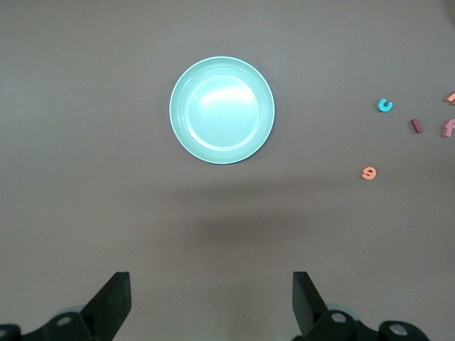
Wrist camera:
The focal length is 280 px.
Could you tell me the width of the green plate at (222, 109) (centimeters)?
I'd say 19.8 cm.

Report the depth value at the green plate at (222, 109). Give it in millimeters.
Roughly 534 mm.

